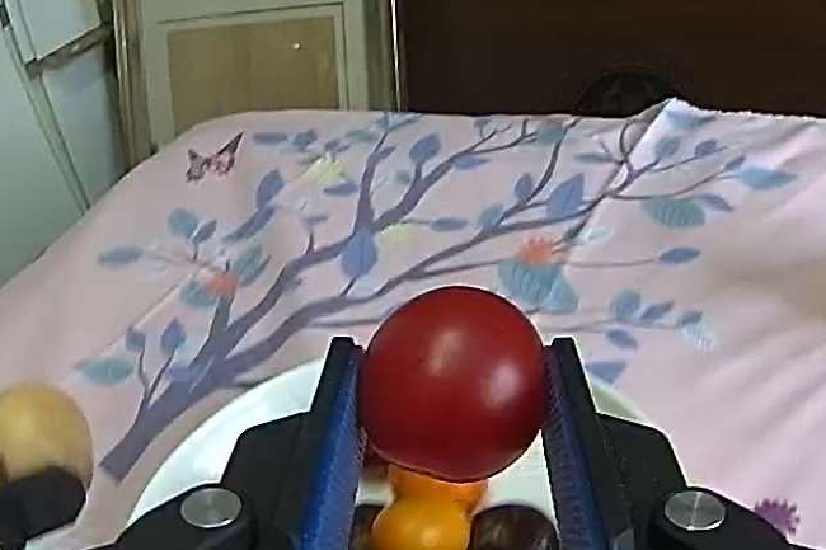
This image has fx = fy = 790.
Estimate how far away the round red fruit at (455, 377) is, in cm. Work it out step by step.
True size ≈ 2.8 cm
Endpoints: (429, 474), (480, 290)
Size in the image = √((480 - 429)² + (474 - 290)²) = 191 px
Depth = focal length · true size / size in the image = 790 · 2.8 / 191 = 11.6 cm
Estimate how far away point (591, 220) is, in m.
0.534
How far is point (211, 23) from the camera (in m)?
1.395
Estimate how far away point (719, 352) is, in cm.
41.0
